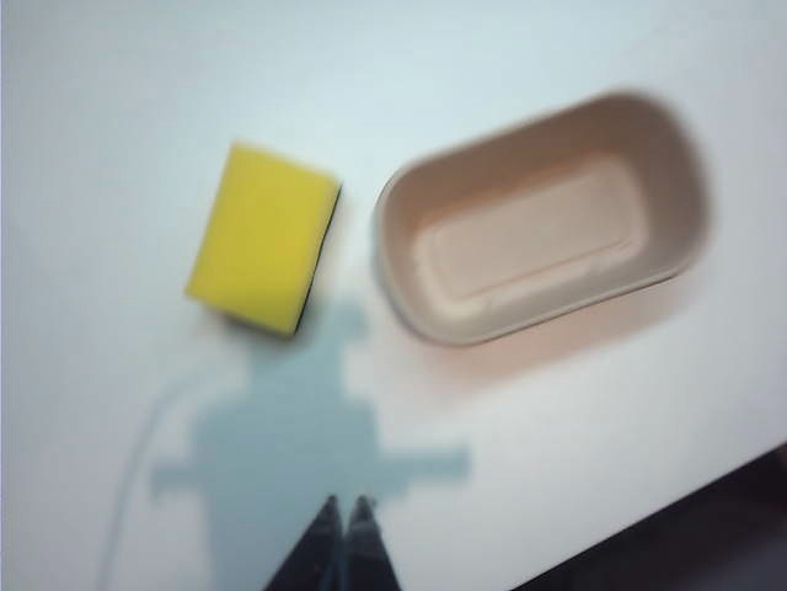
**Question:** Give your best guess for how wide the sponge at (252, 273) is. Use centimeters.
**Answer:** 7 centimeters

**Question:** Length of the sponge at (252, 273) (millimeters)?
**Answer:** 101 millimeters

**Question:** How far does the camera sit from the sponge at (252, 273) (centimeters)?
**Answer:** 34 centimeters

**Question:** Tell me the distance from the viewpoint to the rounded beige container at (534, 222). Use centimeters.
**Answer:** 36 centimeters

